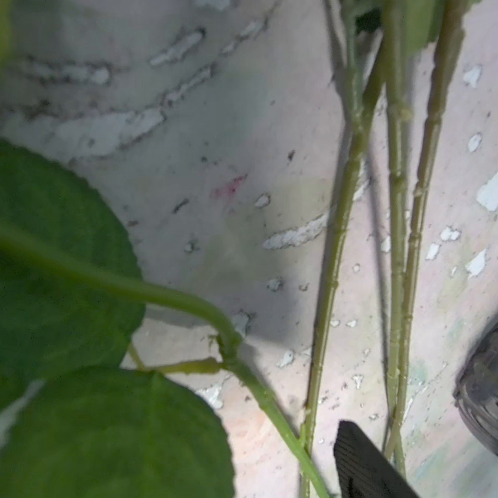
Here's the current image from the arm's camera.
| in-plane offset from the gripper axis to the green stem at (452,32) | Right by 0.06 meters and up by 0.10 meters |
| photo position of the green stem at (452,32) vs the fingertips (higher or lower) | Higher |
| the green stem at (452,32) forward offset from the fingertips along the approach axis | 0.04 meters |
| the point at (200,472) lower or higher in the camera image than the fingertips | Lower |
